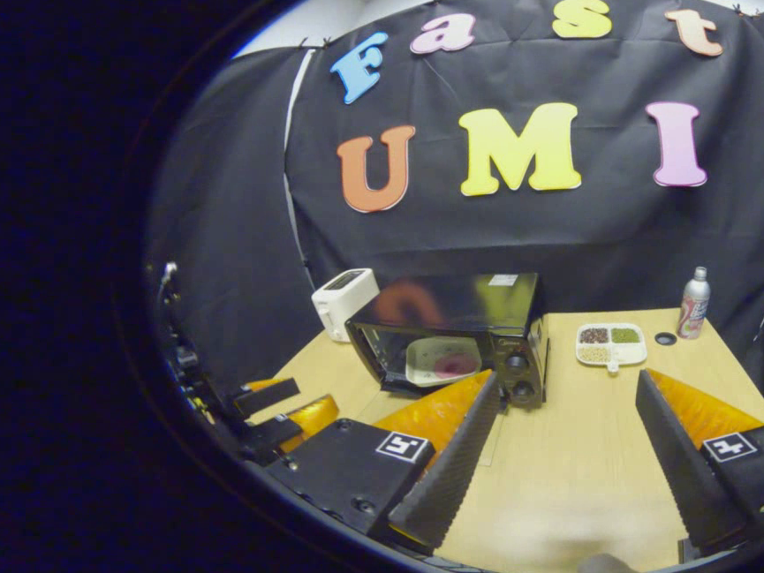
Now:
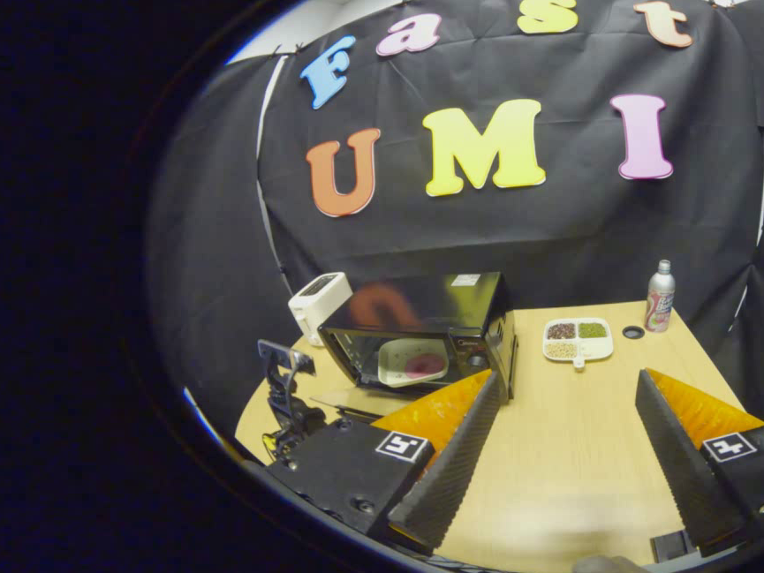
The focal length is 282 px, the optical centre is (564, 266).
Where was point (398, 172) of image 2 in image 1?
[433, 171]
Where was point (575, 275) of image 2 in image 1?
[608, 280]
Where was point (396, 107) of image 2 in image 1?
[431, 105]
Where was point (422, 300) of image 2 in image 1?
[451, 299]
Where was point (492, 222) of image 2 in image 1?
[526, 223]
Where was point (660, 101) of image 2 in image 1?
[694, 110]
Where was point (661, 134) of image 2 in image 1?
[696, 142]
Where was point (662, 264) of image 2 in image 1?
[699, 271]
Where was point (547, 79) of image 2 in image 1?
[583, 83]
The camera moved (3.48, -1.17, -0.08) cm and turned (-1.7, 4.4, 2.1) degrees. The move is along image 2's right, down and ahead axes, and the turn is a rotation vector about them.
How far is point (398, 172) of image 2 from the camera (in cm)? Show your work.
Match in image 1: (433, 171)
Lens distortion: too large to triangulate
Estimated depth ≈ 70.2 cm
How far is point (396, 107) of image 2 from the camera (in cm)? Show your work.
Match in image 1: (431, 105)
Lens distortion: too large to triangulate
Estimated depth ≈ 62.6 cm
